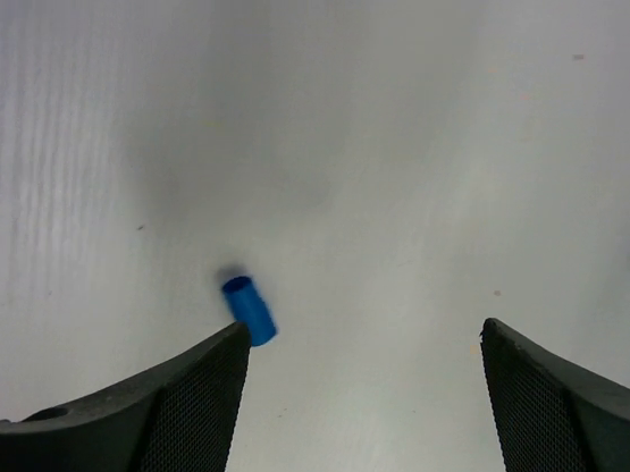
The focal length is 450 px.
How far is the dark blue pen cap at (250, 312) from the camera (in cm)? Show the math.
True size ~ 3.3 cm
Endpoints: (232, 279), (267, 342)
Size in pixels = sqrt((267 - 232)**2 + (342 - 279)**2) = 72 px
Depth = focal length * true size / size in pixels = 450 * 3.3 / 72 = 20.6 cm
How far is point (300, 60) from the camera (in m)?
0.17
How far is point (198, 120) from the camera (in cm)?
16.8
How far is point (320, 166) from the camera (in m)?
0.19
